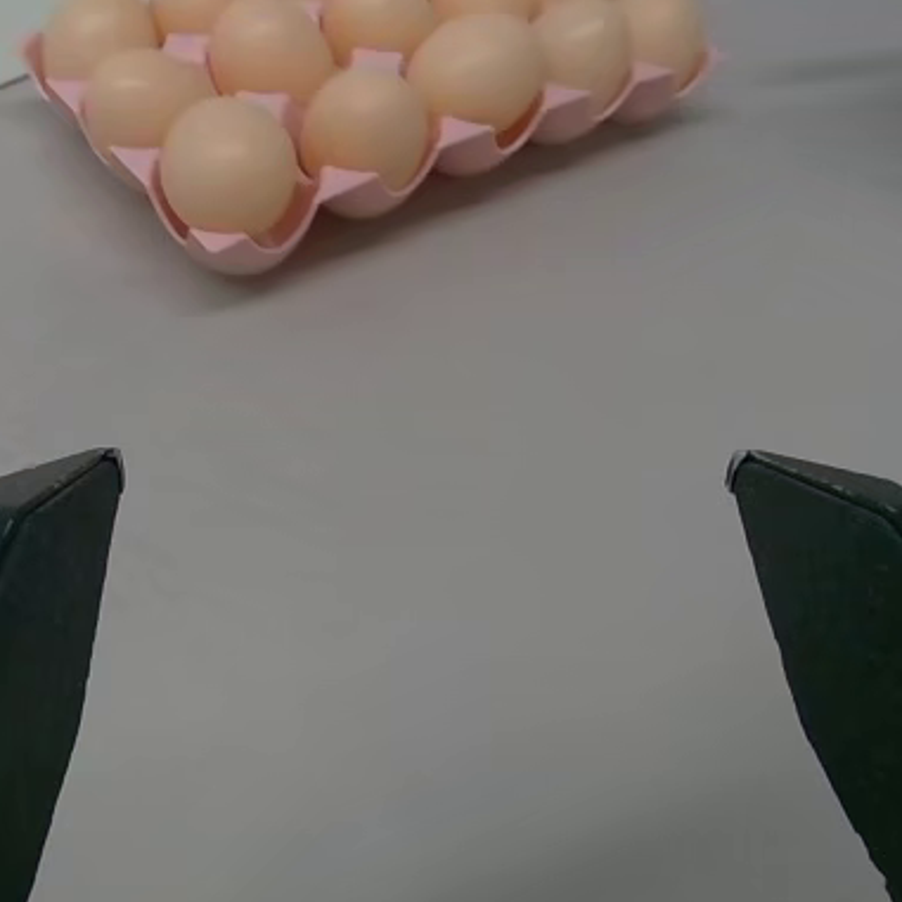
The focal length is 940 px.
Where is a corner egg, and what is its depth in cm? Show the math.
Position in the image: (105, 17)
Opposite edges: (42, 50), (143, 3)
Apparent size = √((143 − 42)² + (50 − 3)²) = 111 px
Actual size ≈ 3.6 cm
Distance = focal length × actual size / apparent size = 940 × 3.6 / 111 = 30.5 cm
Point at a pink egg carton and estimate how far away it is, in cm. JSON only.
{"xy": [467, 147], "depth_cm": 29.3}
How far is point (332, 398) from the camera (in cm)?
25.1
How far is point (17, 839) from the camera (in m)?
0.07
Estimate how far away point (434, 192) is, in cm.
31.6
